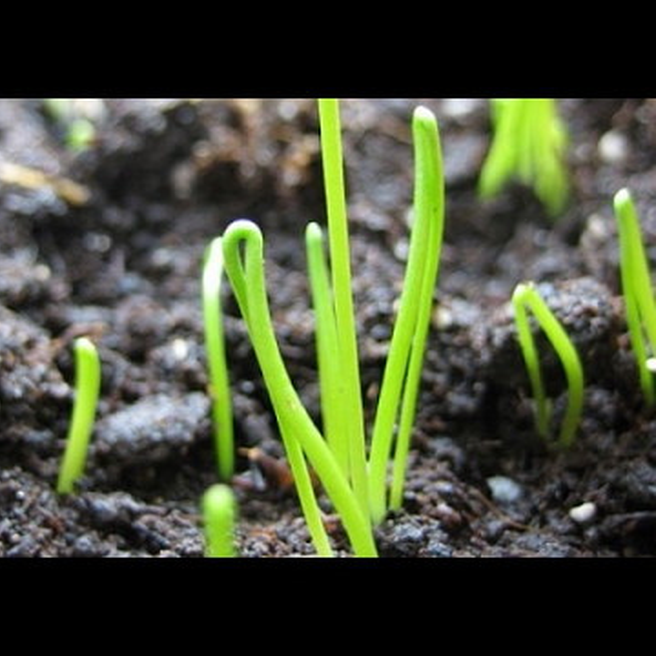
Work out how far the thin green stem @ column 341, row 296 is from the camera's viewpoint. About 140 mm
